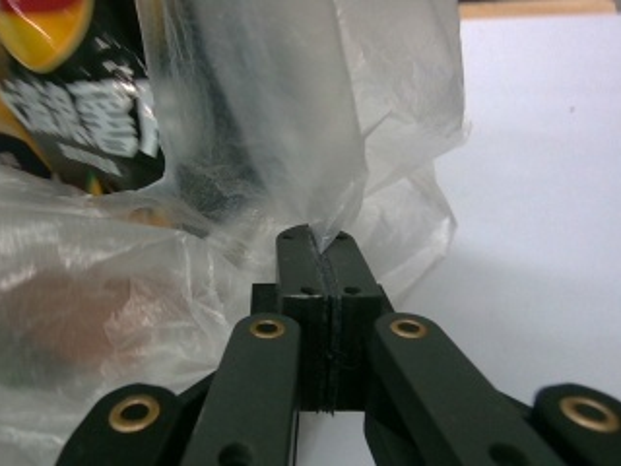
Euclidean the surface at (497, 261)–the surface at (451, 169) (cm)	7.2
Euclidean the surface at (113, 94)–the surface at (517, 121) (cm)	24.8
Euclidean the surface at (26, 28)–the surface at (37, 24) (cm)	0.6
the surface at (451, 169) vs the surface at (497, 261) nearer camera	surface at (497, 261)
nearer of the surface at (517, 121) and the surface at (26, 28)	surface at (26, 28)
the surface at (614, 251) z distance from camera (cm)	20.6
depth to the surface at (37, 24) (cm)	12.9
